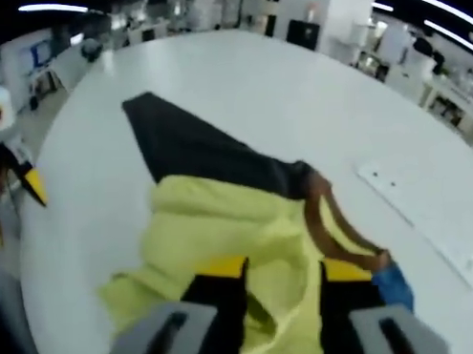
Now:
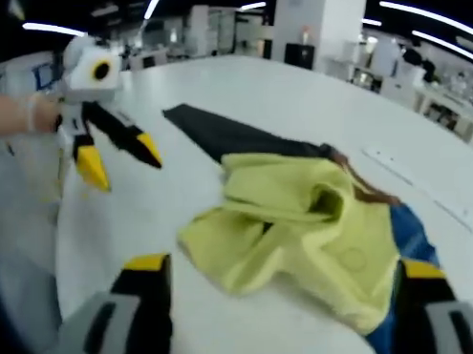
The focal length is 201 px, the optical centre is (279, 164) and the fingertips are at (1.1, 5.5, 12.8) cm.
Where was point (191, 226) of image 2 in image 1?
[113, 282]
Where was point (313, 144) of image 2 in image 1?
[284, 161]
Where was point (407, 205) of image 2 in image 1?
[398, 266]
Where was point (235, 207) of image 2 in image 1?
[148, 279]
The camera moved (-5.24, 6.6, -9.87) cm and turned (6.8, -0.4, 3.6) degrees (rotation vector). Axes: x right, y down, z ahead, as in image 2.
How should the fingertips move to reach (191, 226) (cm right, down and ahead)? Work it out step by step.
In image 1: (113, 282)
Lens distortion: too large to triangulate
Estimated depth ≈ 20.3 cm
Right of the camera ≈ -10.0 cm
Down from the camera ≈ 6.9 cm
Offset = (right, down, depth) - fingertips = (-10.0, 6.9, 20.3) - (1.1, 5.5, 12.8) = (-11.1, 1.4, 7.5) cm
Would the fingertips close on that exact spot? no
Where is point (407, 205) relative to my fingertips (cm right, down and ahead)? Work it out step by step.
In image 1: (398, 266)
Lens distortion: too large to triangulate
Estimated depth ≈ 25.8 cm
Right of the camera ≈ 19.6 cm
Down from the camera ≈ 6.2 cm
Offset = (right, down, depth) - fingertips = (19.6, 6.2, 25.8) - (1.1, 5.5, 12.8) = (18.5, 0.7, 13.0) cm
Would the fingertips close on that exact spot? no
